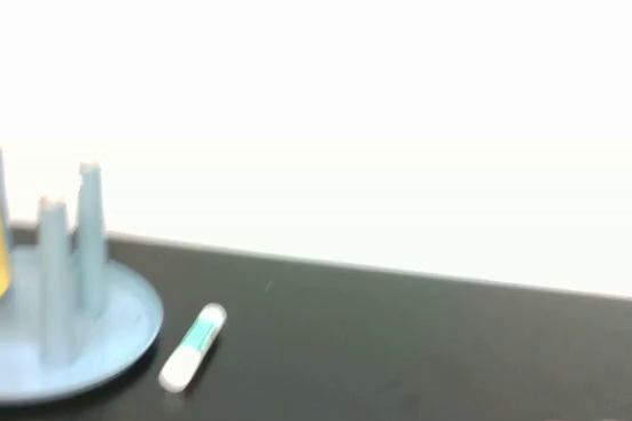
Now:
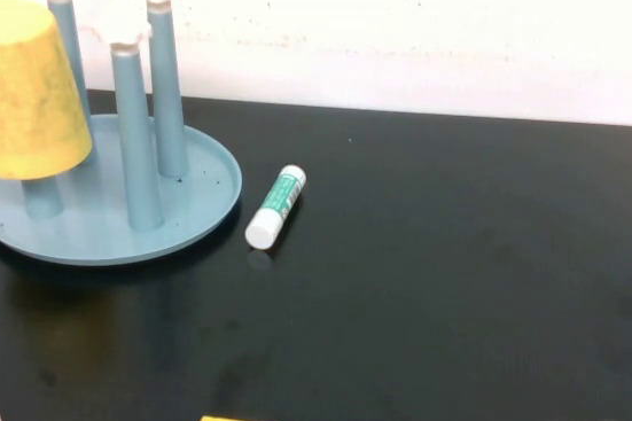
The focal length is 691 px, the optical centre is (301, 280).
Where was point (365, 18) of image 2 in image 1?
[284, 174]
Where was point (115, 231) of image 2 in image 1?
[26, 367]
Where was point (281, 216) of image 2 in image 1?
[199, 355]
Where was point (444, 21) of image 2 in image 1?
[355, 180]
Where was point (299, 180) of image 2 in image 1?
[220, 319]
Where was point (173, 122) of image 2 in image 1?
[95, 262]
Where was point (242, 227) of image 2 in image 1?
[157, 365]
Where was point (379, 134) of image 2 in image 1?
[295, 278]
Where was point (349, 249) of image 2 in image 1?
[262, 388]
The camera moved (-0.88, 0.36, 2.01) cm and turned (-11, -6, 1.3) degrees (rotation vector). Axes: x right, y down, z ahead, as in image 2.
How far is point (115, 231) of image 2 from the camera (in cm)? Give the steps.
In image 1: (26, 367)
Lens distortion: small
Corrected for the turn = (26, 367) rotated by (11, 6, -1.3) degrees = (109, 238)
Shift in y = 238 - 231 = 7 px, too small to triangulate
Depth ≈ 48.6 cm
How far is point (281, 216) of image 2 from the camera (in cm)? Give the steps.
In image 1: (199, 355)
Lens distortion: small
Corrected for the turn = (199, 355) rotated by (11, 6, -1.3) degrees = (273, 223)
Shift in x = 273 - 281 = -8 px, too small to triangulate
Depth ≈ 49.7 cm
